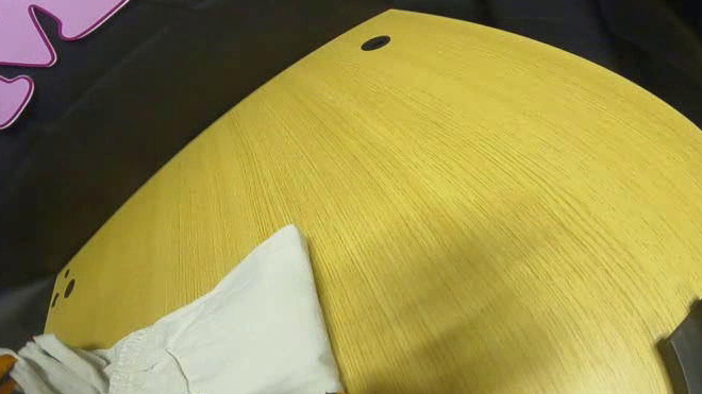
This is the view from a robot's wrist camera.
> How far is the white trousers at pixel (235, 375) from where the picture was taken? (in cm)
~21.3 cm
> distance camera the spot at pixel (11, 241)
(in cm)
~46.2 cm
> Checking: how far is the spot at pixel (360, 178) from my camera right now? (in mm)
~327 mm
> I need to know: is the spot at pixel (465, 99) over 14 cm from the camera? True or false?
true
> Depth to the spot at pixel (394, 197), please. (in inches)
~11.5 in
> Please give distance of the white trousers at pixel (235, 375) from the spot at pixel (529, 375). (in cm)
~20.9 cm
